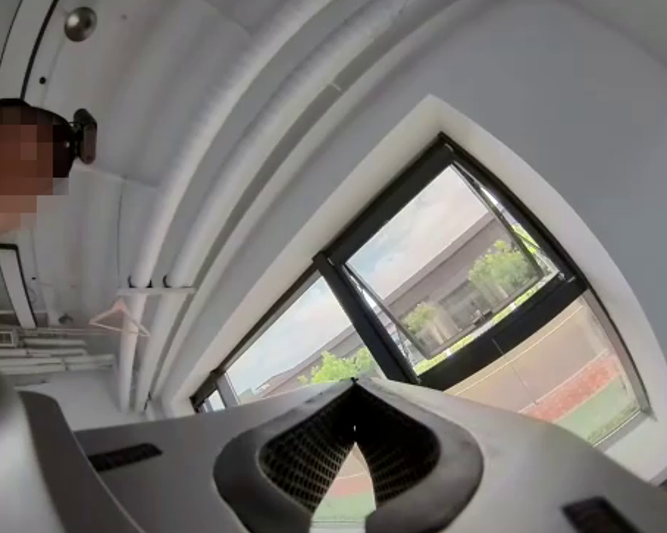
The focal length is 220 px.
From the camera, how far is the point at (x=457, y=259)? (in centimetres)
Maybe 97.5 cm.
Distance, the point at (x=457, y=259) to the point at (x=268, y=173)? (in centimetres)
Looks like 96.8 cm.
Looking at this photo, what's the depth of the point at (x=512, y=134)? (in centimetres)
Approximately 50.4 cm.
